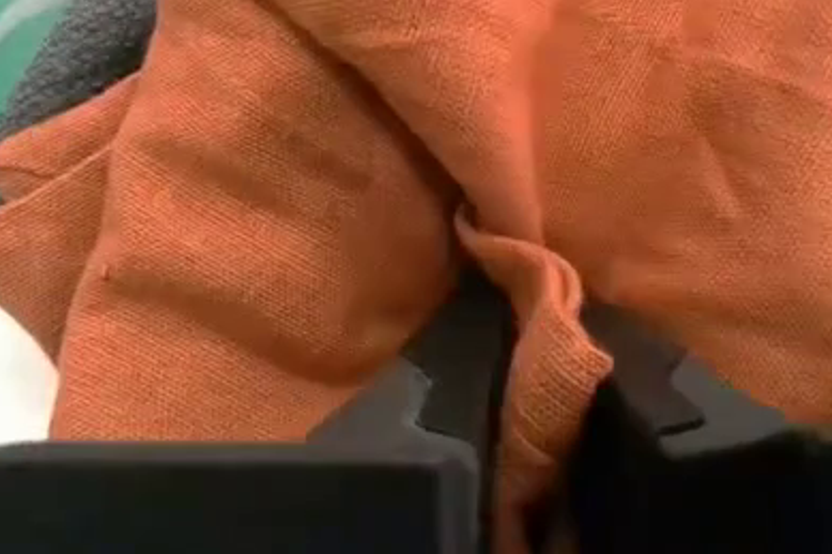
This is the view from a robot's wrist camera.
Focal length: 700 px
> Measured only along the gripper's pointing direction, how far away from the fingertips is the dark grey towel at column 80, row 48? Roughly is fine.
approximately 0.03 m
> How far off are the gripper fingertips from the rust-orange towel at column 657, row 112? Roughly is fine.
approximately 0.04 m
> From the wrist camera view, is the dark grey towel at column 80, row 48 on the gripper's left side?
yep
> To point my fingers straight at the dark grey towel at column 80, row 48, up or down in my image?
up
